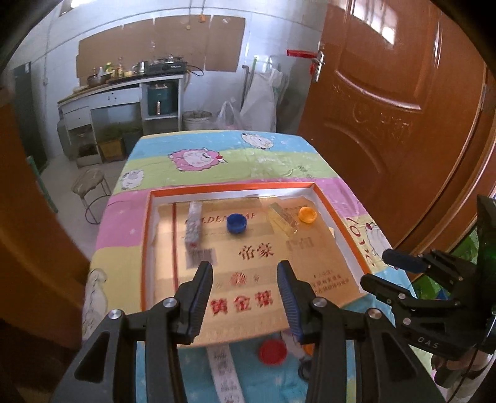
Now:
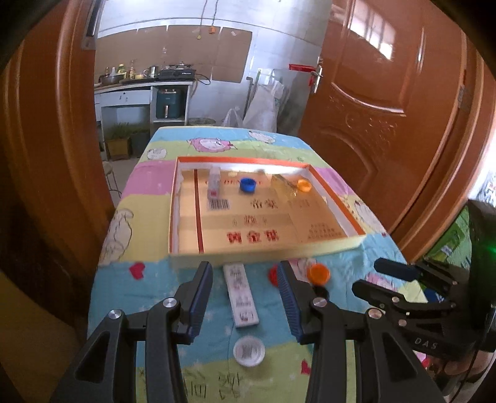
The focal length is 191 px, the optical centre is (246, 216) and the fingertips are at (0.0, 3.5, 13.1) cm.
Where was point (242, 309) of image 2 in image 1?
[227, 393]
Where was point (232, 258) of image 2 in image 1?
[217, 336]
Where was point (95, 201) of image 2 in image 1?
[56, 266]
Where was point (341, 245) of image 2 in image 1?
[347, 297]
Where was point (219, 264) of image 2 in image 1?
[202, 344]
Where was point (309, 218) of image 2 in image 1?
[311, 265]
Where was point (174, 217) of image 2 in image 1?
[148, 280]
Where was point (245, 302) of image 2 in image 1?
[230, 387]
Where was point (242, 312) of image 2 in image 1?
[228, 396]
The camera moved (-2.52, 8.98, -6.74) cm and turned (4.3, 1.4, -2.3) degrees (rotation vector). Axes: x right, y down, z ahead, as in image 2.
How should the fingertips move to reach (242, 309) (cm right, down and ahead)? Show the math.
Same point in image 1: (227, 393)
Lens distortion: too large to triangulate
Depth ≈ 18.2 cm
Right of the camera ≈ -0.4 cm
Down from the camera ≈ 9.6 cm
From the fingertips = (right, down, depth) - fingertips = (-0.4, 9.6, 18.2) - (0.0, 3.5, 13.1) = (-0.4, 6.1, 5.1) cm
If I closed now, would that point be between the fingertips? no
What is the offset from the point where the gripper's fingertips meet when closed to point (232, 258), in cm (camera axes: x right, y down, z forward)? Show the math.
Same point in image 1: (217, 336)
Lens distortion: too large to triangulate
Depth ≈ 21.6 cm
Right of the camera = (x - centre x) · depth / focal length = (232 - 246) · 21.6 / 191 = -1.6 cm
Down from the camera = (y - centre y) · depth / focal length = (258 - 216) · 21.6 / 191 = 4.7 cm
From the fingertips = (right, down, depth) - fingertips = (-1.6, 4.7, 21.6) - (0.0, 3.5, 13.1) = (-1.6, 1.2, 8.5) cm
If I closed now, would that point be between the fingertips? no
